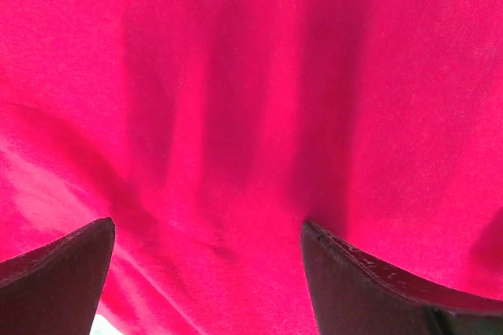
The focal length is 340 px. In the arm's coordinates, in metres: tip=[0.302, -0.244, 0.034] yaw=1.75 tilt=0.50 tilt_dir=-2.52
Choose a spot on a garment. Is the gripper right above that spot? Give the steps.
Garment: at (212, 119)
Spot straight below the gripper: (215, 209)
Offset right in the picture ≈ -0.001 m
Offset up in the picture ≈ 0.045 m
Picture right, in the arm's axes = (cos(yaw), sin(yaw)) = (cos(1.75), sin(1.75)) = (-0.178, 0.984)
Picture up, in the arm's axes = (-sin(yaw), cos(yaw)) = (-0.984, -0.178)
Move = offset right * picture right + offset up * picture up = -0.001 * (-0.178, 0.984) + 0.045 * (-0.984, -0.178) = (-0.044, -0.009) m
Target = tip + move = (0.302, -0.244) + (-0.044, -0.009) = (0.258, -0.253) m
Distance to move = sqrt((-0.044)^2 + (-0.009)^2) = 0.045 m
Lined up (within 0.02 m)? 0.045 >= 0.02, so no
